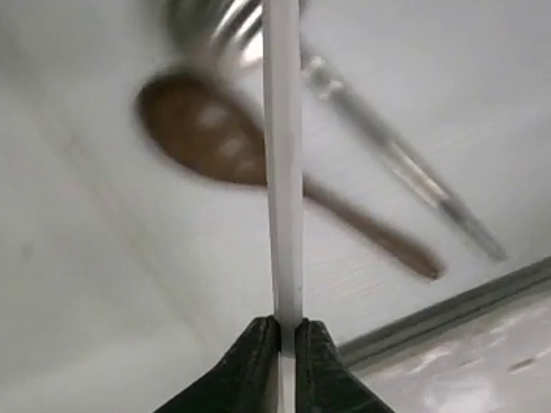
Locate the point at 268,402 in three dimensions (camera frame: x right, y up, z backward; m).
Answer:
(-0.001, -0.037, -0.112)

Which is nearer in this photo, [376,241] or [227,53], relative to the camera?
[227,53]

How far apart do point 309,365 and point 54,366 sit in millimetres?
187

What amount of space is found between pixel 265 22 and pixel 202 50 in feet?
0.066

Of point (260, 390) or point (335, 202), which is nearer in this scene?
point (260, 390)

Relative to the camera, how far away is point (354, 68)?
8.80 inches

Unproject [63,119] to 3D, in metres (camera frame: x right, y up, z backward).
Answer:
(-0.068, 0.028, -0.205)

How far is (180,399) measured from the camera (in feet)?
0.306

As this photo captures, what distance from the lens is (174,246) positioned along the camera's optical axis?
9.58 inches

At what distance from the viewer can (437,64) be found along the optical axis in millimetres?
232

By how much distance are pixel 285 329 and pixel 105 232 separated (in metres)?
0.114

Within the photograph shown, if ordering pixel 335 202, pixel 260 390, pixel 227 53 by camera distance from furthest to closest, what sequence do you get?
pixel 335 202
pixel 227 53
pixel 260 390

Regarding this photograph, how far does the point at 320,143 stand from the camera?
0.236m

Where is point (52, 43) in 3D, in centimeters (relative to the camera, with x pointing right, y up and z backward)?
(-6.6, 4.8, -19.2)

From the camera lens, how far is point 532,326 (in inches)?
13.31

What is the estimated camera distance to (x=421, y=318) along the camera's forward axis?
311mm

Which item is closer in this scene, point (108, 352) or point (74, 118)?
point (74, 118)

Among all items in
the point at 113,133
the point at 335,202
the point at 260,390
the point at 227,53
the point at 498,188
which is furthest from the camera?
the point at 498,188

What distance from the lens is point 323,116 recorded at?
9.08 inches

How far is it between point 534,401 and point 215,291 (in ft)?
0.822

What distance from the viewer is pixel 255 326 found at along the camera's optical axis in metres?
0.135

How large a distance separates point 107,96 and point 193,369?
138 mm

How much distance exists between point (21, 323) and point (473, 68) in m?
0.202
